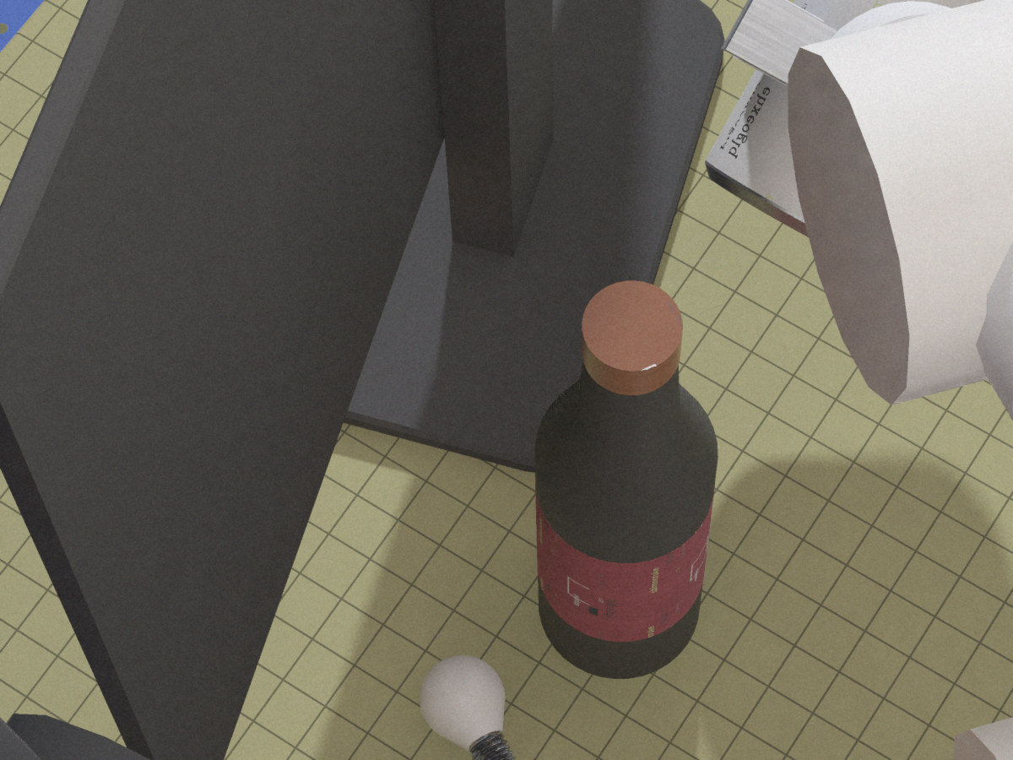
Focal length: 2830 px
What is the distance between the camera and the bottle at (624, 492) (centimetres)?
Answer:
About 89.6 centimetres.
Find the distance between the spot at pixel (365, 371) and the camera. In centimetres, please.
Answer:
Close to 108.0 centimetres.
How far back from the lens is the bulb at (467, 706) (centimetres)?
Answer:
100.3 centimetres from the camera.
